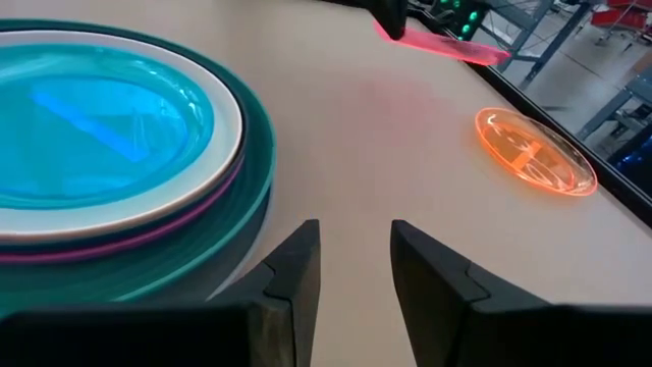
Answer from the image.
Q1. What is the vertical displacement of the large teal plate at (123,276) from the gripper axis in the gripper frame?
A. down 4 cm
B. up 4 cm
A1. A

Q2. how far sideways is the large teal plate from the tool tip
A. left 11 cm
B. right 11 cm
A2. A

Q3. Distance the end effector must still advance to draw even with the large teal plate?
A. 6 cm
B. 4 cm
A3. B

